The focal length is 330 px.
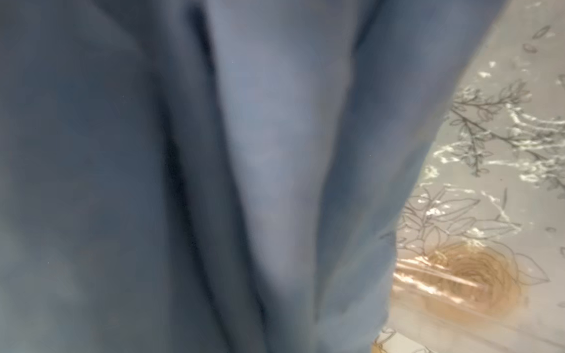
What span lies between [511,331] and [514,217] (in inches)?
1.96

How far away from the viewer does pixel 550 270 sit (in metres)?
0.161

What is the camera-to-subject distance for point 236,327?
9.2cm

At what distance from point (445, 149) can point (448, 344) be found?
0.282ft

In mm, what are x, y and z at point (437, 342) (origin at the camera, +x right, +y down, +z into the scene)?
(68, 70, 176)

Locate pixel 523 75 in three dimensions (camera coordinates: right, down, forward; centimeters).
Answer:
(8.6, -3.5, 13.9)

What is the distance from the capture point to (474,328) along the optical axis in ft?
0.564

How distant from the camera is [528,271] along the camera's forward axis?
0.530ft

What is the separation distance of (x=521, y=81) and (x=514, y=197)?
1.67 inches

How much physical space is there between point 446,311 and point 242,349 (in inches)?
4.57

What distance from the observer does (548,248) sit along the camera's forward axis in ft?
0.519

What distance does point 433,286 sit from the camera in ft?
0.548

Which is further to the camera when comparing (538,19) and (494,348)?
(494,348)

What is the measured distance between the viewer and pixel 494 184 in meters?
0.152

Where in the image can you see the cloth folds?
(254, 158)

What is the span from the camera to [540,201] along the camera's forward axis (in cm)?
15.3
